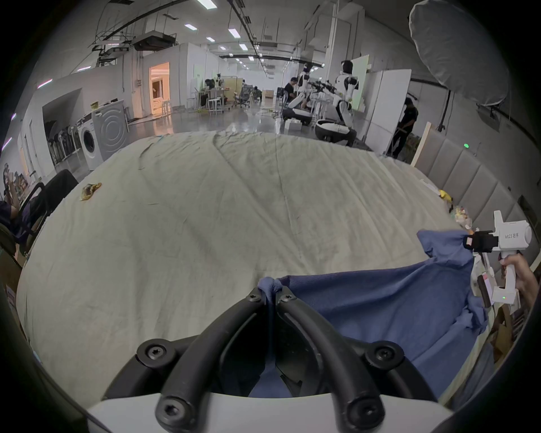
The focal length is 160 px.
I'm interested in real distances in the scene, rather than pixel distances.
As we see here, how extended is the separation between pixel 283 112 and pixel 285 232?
12.486 ft

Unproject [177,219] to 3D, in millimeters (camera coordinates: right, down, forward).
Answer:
(-180, 4, 278)

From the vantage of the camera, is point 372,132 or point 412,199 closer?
point 412,199

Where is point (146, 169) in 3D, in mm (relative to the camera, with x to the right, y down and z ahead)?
(-411, -158, 412)

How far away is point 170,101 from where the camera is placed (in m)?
4.243

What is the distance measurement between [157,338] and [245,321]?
0.577ft

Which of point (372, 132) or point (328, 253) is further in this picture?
point (372, 132)

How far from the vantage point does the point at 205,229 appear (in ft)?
0.885

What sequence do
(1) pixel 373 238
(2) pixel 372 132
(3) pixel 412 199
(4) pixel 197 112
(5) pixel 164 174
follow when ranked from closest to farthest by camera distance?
(1) pixel 373 238 < (5) pixel 164 174 < (3) pixel 412 199 < (2) pixel 372 132 < (4) pixel 197 112

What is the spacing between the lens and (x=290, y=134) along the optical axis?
2617 mm

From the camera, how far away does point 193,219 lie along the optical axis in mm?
284

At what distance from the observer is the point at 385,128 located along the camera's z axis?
81.08 inches

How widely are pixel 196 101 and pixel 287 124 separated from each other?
4366 millimetres

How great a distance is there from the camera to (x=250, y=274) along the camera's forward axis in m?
0.219

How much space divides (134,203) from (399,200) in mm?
787

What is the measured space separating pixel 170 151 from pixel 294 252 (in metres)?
0.595

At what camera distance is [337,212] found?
34.5 centimetres

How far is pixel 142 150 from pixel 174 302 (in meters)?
0.723

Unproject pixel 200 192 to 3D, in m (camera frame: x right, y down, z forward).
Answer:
(-0.162, -0.058, 0.345)

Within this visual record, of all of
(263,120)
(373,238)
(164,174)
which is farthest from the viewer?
(263,120)

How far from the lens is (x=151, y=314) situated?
0.492ft

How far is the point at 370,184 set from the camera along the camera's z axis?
48.2 centimetres

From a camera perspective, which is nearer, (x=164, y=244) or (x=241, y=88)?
(x=164, y=244)
